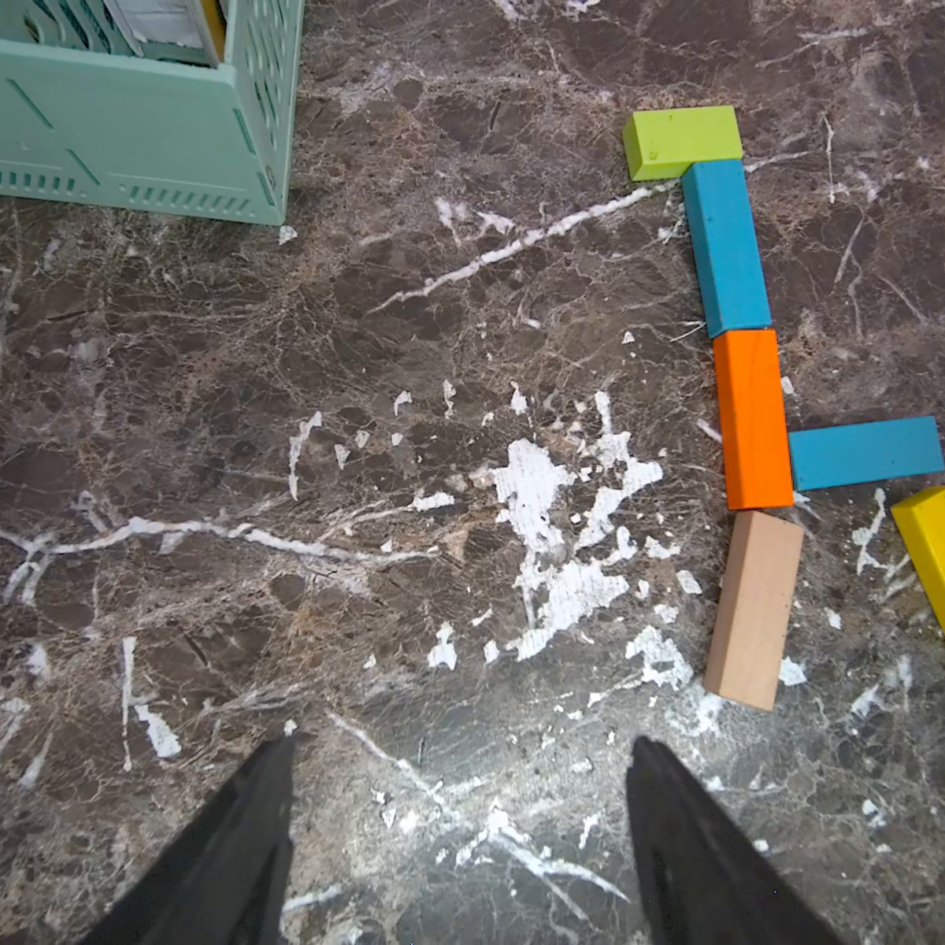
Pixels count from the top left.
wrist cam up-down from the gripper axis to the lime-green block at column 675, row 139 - 10.9 centimeters up
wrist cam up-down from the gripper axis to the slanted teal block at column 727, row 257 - 5.6 centimeters up
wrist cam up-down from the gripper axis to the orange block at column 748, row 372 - 0.6 centimeters up
